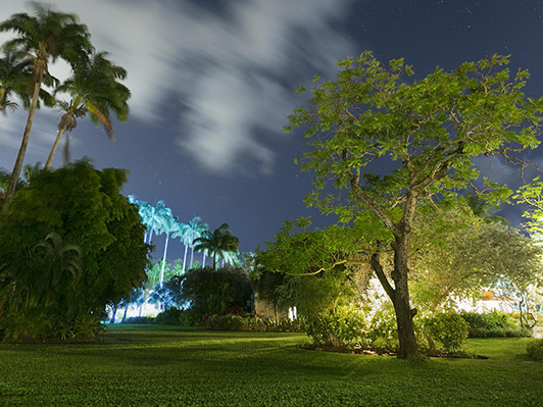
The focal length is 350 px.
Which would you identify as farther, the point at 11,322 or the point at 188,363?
the point at 11,322

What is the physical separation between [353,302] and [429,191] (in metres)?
6.56

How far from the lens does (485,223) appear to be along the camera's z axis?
17155 mm

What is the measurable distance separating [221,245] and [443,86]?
43777 millimetres

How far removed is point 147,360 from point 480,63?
36.6 feet

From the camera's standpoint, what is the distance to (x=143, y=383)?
500 cm

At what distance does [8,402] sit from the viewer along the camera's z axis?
3583 millimetres

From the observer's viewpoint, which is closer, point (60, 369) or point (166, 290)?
point (60, 369)

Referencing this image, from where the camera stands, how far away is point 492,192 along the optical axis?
10627 mm

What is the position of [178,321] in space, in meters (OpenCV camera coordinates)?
(-10.43, 13.10, 37.94)

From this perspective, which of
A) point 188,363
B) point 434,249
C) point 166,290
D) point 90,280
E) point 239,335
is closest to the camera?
point 188,363

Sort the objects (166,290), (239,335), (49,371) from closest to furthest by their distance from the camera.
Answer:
(49,371) < (239,335) < (166,290)

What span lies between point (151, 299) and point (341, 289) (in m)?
46.8

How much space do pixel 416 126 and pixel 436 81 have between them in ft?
4.44

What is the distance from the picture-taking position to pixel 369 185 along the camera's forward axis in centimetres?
1203

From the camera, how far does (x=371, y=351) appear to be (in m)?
11.3

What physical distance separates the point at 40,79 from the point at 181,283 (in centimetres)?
2842

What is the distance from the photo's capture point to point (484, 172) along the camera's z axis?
35.7ft

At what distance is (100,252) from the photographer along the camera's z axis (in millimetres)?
11494

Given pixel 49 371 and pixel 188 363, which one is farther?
pixel 188 363

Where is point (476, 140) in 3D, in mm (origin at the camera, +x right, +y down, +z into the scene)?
(5284, -1650, 9421)

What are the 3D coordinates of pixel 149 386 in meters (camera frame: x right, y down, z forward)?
(-1.73, 2.58, 4.82)

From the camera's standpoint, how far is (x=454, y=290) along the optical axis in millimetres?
15226
